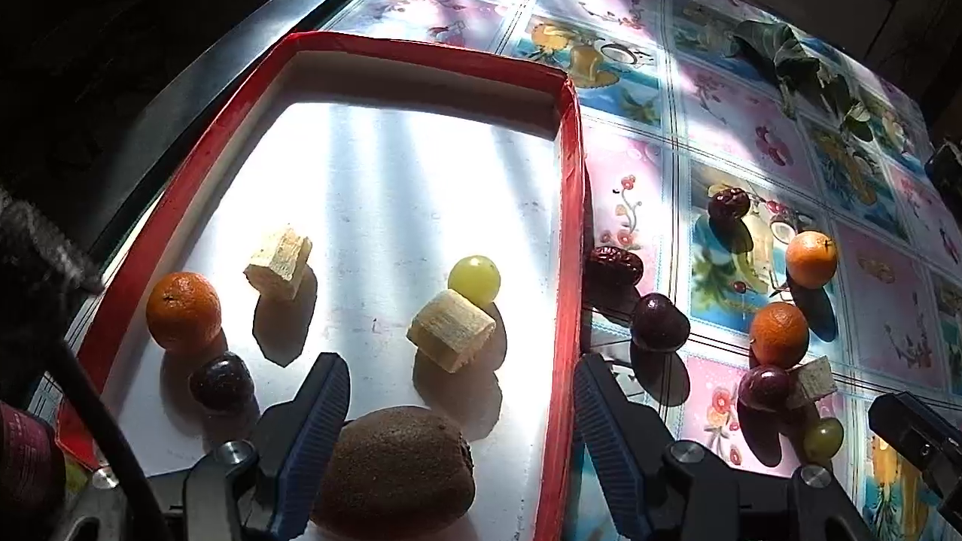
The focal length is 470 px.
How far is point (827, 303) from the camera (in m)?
0.234
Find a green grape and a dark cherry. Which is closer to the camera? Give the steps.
Green grape: at (476, 277), depth: about 19.9 cm
Dark cherry: at (221, 385), depth: about 15.7 cm
Depths: 15.7 < 19.9
Answer: dark cherry
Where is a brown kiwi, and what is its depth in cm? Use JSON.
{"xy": [400, 467], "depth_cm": 13.3}
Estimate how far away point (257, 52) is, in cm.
31.7
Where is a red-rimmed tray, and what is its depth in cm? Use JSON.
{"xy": [413, 158], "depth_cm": 26.6}
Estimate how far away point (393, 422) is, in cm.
14.3
